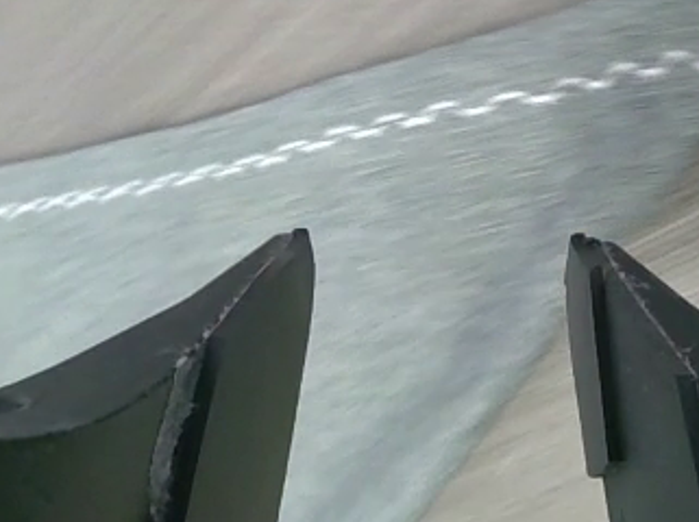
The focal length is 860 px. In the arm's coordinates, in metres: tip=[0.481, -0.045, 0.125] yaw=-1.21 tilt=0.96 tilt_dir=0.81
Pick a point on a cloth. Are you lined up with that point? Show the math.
Cloth: pixel (440, 170)
Where the gripper would land if it went straight down: (647, 208)
Gap right in the image ~ -0.069 m
Gap up in the image ~ 0.008 m
Image right, in the arm's axes = (cos(yaw), sin(yaw)) = (cos(-1.21), sin(-1.21)) = (0.353, -0.936)
Image up, in the arm's axes = (-sin(yaw), cos(yaw)) = (0.936, 0.353)
Move = gap right * image right + gap up * image up = -0.069 * (0.353, -0.936) + 0.008 * (0.936, 0.353) = (-0.017, 0.067) m
Target = tip + move = (0.481, -0.045) + (-0.017, 0.067) = (0.464, 0.022) m
Distance to move = sqrt((-0.017)**2 + 0.067**2) = 0.069 m
Lined up (within 0.02 m)? 0.069 >= 0.02, so no
